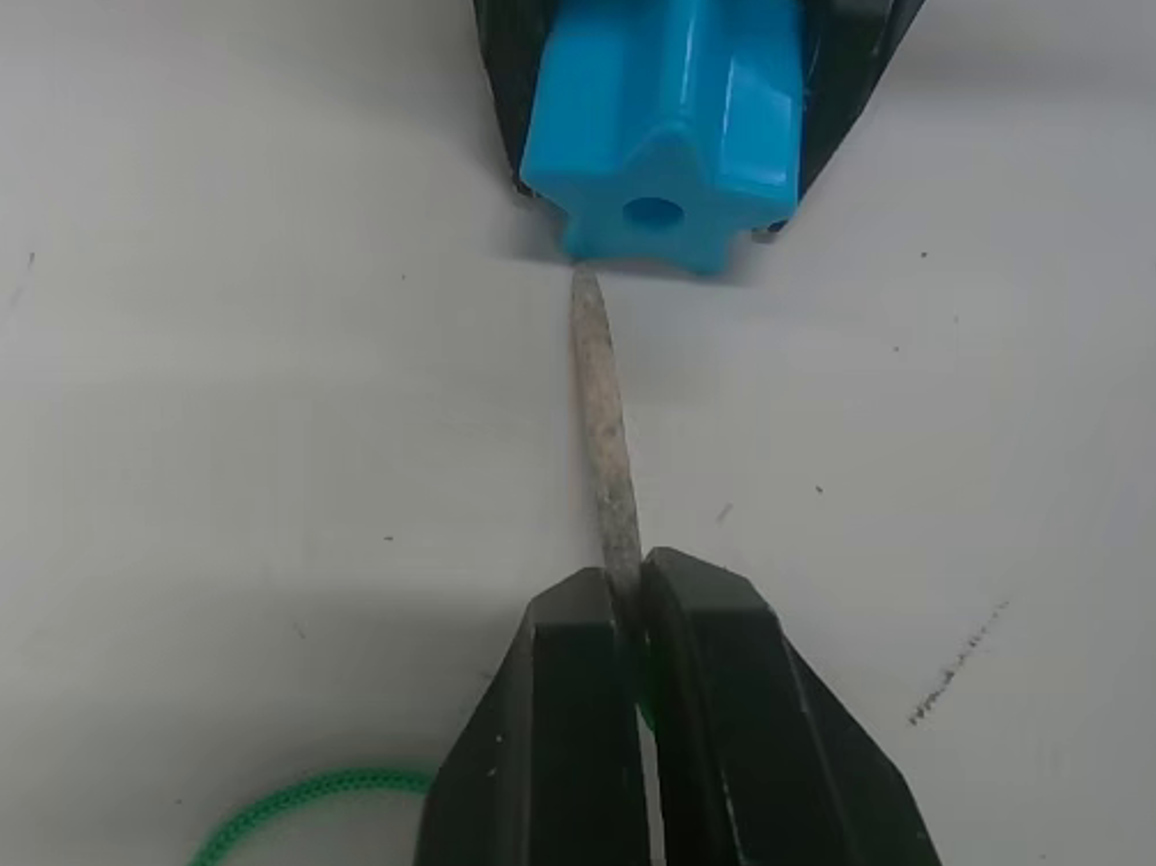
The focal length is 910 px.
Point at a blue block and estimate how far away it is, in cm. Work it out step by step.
Position in the image: (669, 102)
Edges: (535, 96), (798, 126)
Span in the image = √((798 - 535)² + (126 - 96)²) = 265 px
True span ≈ 3.2 cm
Depth = focal length × true span / span in the image = 910 × 3.2 / 265 = 11.0 cm
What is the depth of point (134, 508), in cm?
12.0
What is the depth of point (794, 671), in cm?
7.3
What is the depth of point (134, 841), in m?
0.109
